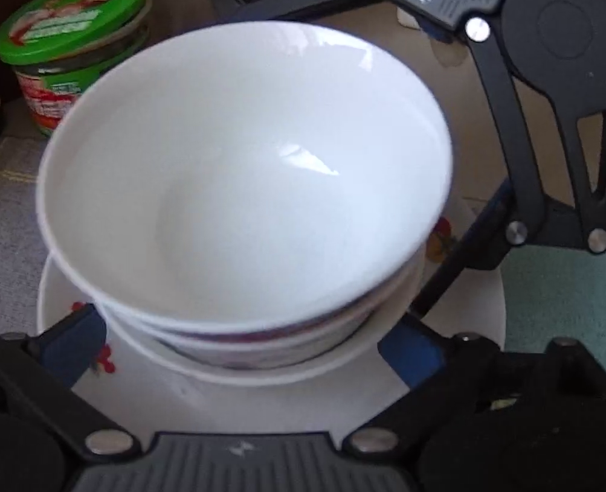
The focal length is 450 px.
the spot at pixel column 504, row 14 compared to the spot at pixel column 92, row 5, nearer: The spot at pixel column 504, row 14
shallower of the spot at pixel column 131, row 72 and the spot at pixel column 494, row 140: The spot at pixel column 131, row 72
measured depth of the spot at pixel column 473, row 25: 11 cm
camera depth of the spot at pixel column 271, row 326: 9 cm
the spot at pixel column 271, row 326 distance from the spot at pixel column 473, row 25: 10 cm
